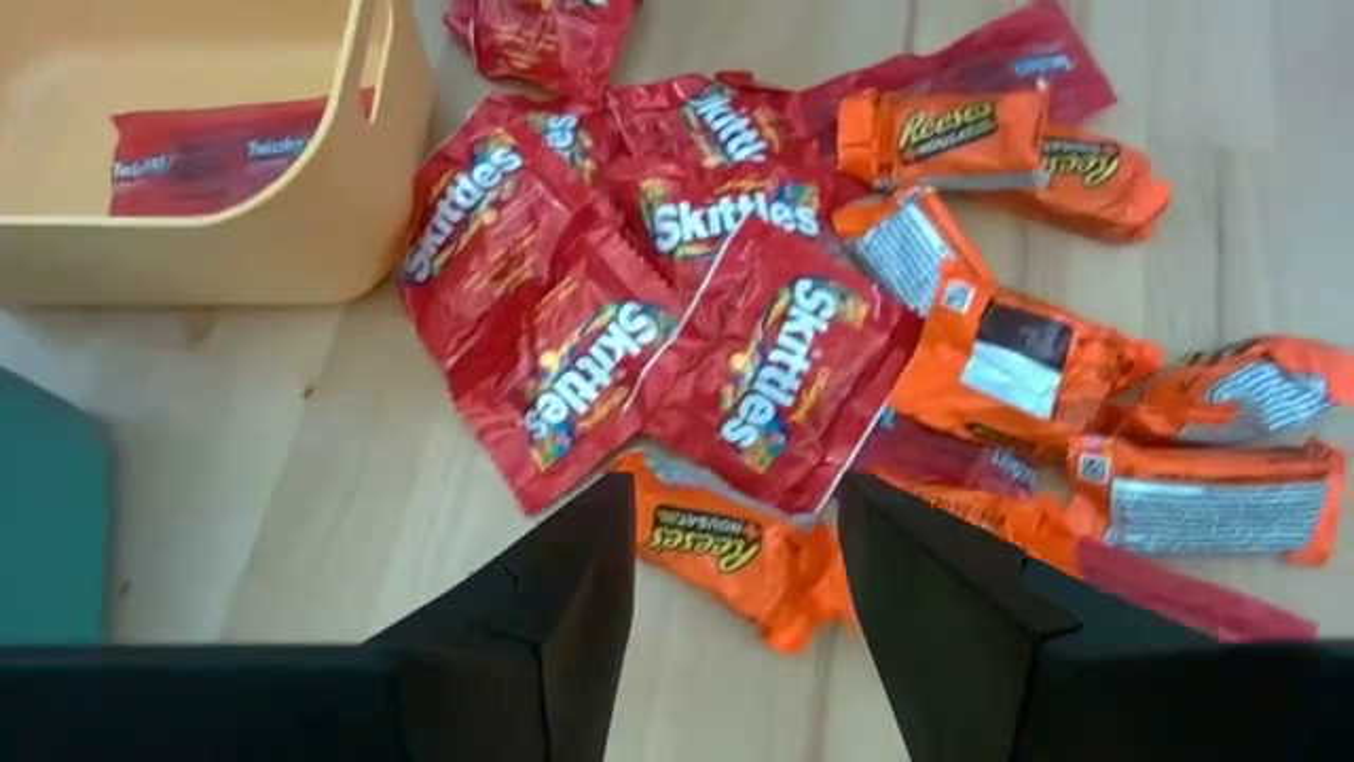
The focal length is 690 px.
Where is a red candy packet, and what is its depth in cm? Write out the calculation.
Pixel: (792, 348)
Edges: (719, 474), (841, 261)
Apparent span = √((841 − 719)² + (474 − 261)²) = 245 px
Actual span ≈ 8.0 cm
Distance from the camera = focal length × actual span ÷ apparent span = 690 × 8.0 ÷ 245 = 22.5 cm
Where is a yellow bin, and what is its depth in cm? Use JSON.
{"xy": [100, 60], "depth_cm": 28.6}
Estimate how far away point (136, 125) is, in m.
0.268
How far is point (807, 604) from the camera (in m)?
0.202
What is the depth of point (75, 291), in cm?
22.7
